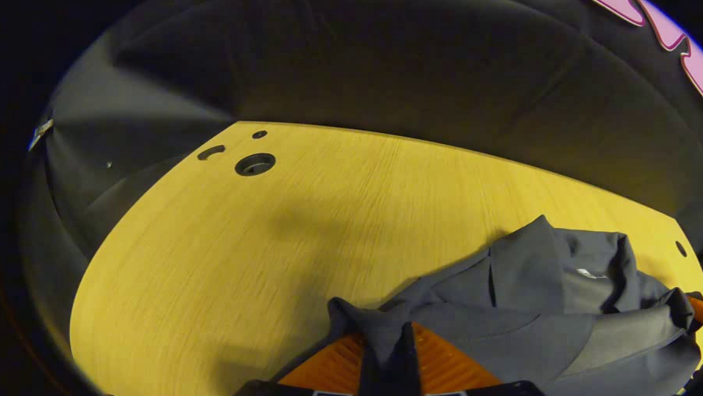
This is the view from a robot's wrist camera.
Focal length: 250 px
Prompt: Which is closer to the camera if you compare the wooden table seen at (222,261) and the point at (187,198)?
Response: the wooden table seen at (222,261)

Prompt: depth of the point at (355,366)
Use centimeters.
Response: ~8 centimeters

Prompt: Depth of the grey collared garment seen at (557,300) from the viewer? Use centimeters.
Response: ~14 centimeters

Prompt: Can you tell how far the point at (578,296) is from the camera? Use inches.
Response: ~5 inches

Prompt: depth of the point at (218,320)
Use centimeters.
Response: ~14 centimeters

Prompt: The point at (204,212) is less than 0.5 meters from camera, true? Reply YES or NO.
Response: YES

